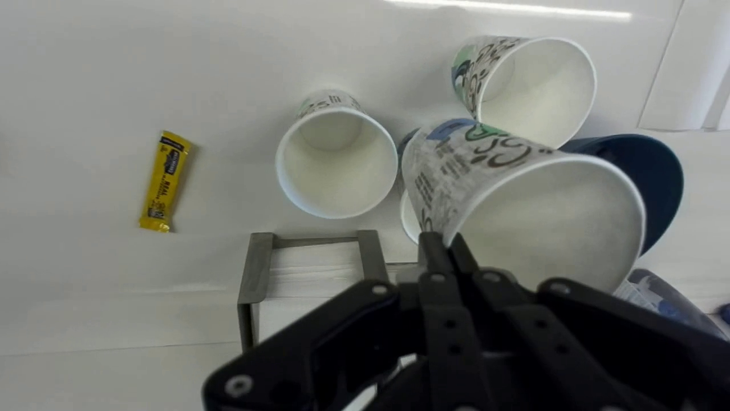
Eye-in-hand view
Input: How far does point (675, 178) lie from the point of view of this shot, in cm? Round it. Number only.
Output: 41
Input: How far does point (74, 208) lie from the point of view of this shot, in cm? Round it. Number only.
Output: 41
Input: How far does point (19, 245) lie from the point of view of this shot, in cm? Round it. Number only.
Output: 42
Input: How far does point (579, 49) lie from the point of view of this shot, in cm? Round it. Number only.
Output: 28
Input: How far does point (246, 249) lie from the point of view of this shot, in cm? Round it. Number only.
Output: 46
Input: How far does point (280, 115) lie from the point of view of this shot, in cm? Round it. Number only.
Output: 39
